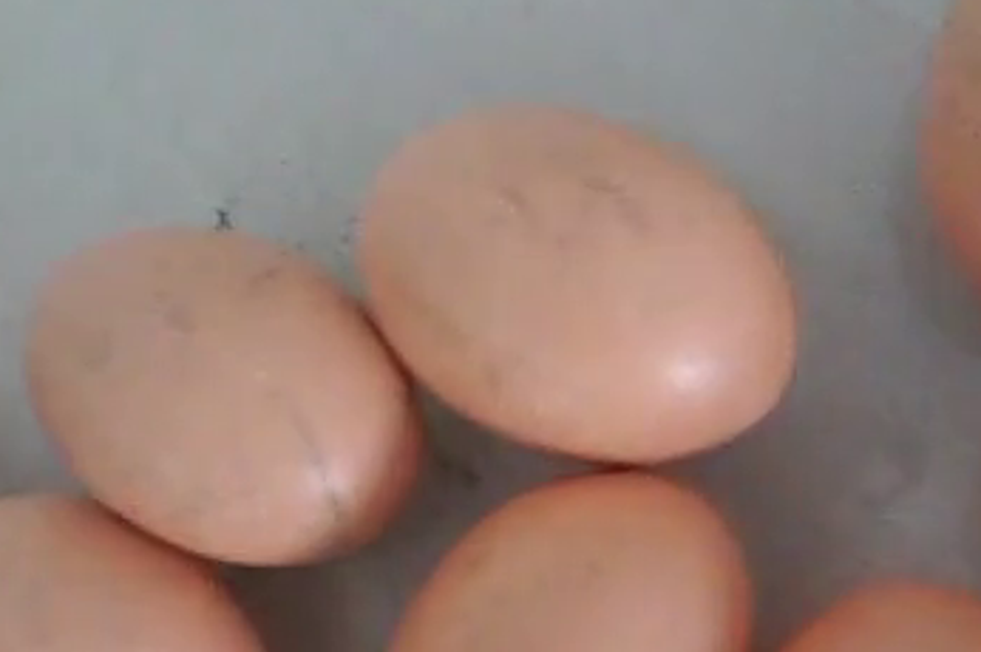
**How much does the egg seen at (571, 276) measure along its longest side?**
5.8 cm

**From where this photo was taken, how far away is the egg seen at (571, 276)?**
16.3 cm

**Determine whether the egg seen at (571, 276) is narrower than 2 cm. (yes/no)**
no

